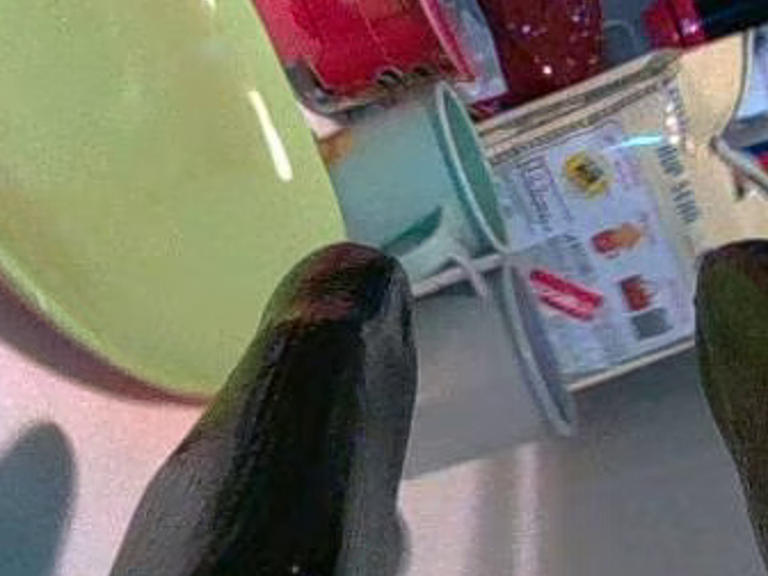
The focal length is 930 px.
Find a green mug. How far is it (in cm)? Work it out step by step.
Pixel: (412, 174)
Opposite edges: (385, 110), (445, 268)
Apparent size = sqrt((445 - 385)**2 + (268 - 110)**2) = 169 px
Real size ~ 7.5 cm
Distance from the camera = focal length * real size / apparent size = 930 * 7.5 / 169 = 41.3 cm
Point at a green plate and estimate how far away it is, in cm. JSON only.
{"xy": [46, 19], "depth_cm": 24.9}
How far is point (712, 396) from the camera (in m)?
0.103
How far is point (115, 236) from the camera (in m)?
0.234
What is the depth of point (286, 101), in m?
0.379
